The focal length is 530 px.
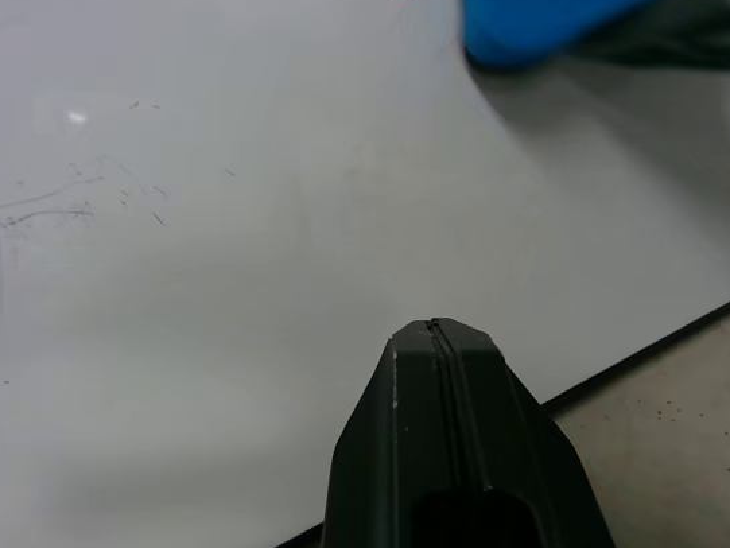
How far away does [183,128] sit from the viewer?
102 mm

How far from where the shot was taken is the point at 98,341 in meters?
0.095

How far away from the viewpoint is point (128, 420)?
0.095m

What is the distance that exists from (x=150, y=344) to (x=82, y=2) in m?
0.063

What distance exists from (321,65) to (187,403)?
0.072 m

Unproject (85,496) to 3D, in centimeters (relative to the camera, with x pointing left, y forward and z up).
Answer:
(4.9, 9.1, -3.9)

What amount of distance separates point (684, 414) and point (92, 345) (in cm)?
14.2

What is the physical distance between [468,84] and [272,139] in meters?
0.048

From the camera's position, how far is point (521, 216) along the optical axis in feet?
0.416

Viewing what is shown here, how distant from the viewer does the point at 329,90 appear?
0.111m

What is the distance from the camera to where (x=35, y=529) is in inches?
3.47

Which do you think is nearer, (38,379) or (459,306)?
(38,379)

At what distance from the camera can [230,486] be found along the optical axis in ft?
0.318

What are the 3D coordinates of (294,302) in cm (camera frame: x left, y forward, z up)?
(1.4, 10.6, -0.6)

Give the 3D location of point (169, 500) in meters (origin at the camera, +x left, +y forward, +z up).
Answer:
(0.035, 0.094, -0.041)

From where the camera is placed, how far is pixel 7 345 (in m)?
0.090

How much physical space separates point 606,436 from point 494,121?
84 mm

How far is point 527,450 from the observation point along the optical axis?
62mm
